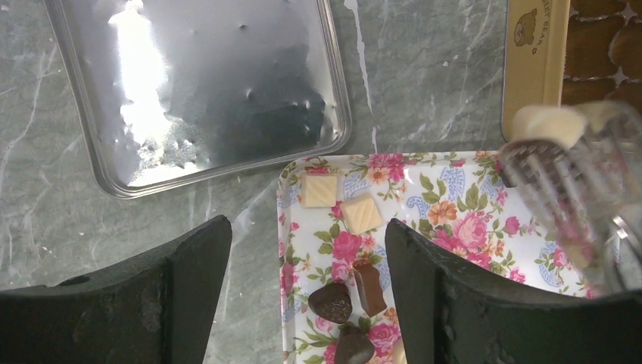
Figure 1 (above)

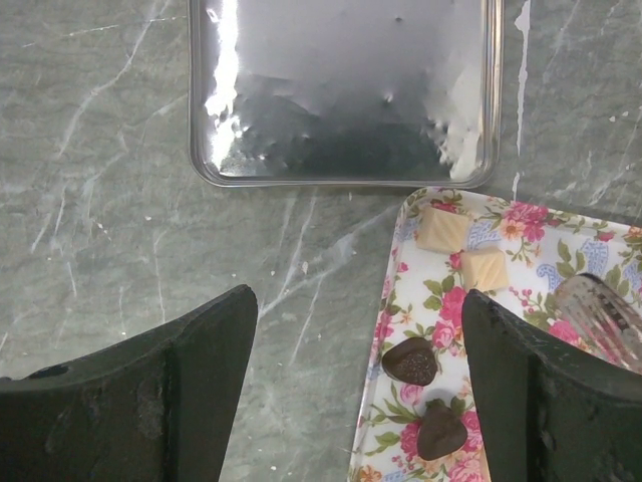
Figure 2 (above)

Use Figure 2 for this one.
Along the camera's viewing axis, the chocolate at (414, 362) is 268 mm out.
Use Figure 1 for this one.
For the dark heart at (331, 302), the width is 32 mm.
